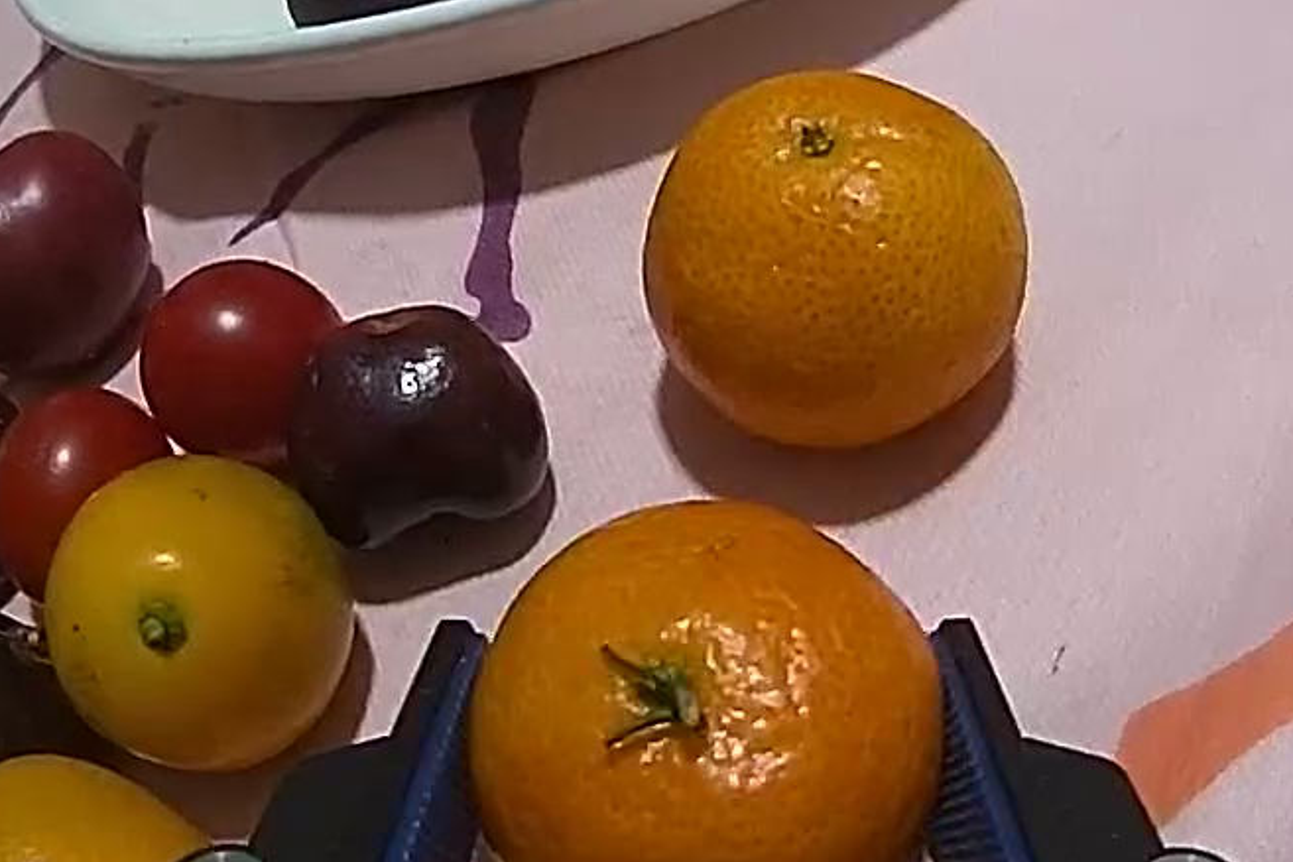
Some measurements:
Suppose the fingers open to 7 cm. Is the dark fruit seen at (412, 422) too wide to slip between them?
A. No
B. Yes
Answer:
A. No
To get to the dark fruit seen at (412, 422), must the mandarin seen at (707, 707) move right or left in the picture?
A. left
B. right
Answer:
A. left
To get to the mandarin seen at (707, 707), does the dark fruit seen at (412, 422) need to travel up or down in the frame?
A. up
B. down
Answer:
B. down
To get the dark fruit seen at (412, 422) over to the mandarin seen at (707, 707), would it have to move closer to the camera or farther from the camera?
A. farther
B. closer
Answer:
B. closer
